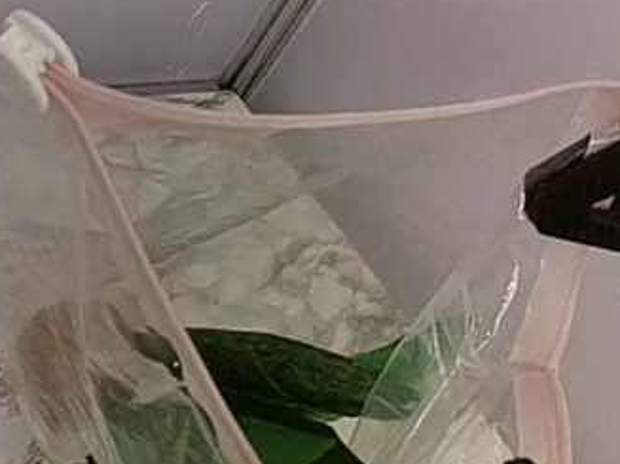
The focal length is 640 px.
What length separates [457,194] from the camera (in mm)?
589

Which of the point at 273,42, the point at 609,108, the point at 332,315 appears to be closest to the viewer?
the point at 609,108

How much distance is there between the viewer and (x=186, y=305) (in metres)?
0.48

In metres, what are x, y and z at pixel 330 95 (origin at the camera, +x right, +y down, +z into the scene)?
(0.022, -0.144, 0.668)

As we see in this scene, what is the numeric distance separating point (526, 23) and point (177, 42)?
1.115ft

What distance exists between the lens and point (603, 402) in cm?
55.3

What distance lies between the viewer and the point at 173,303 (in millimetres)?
473

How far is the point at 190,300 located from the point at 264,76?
0.33m

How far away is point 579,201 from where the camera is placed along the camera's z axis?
6.36 inches

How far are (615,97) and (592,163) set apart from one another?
0.02 m

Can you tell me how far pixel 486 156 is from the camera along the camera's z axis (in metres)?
0.56

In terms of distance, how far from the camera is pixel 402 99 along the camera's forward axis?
0.62 meters

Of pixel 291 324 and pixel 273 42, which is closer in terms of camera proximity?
pixel 291 324

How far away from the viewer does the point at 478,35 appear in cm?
55.5

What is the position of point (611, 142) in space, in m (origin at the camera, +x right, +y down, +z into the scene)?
(0.081, -0.022, 0.158)

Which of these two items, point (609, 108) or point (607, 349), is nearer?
point (609, 108)

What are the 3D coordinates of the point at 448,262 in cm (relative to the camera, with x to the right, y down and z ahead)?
(13.4, 3.0, 61.2)

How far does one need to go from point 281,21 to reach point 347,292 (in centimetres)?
29.9

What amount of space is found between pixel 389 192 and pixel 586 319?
22.9cm

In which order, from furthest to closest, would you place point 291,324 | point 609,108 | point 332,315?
1. point 332,315
2. point 291,324
3. point 609,108

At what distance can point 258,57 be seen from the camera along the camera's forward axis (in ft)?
2.28

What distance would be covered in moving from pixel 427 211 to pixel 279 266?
0.15 metres

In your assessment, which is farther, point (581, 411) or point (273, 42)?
point (273, 42)
